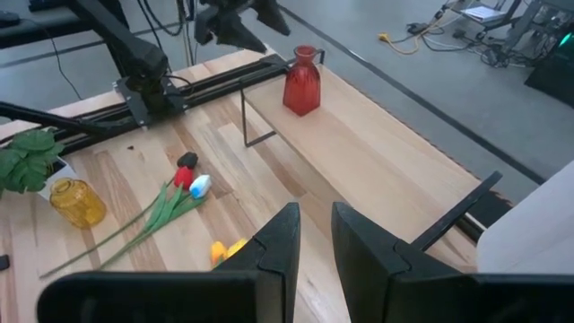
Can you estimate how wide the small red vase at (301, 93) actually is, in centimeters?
5.9
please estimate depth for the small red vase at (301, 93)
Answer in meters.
0.501
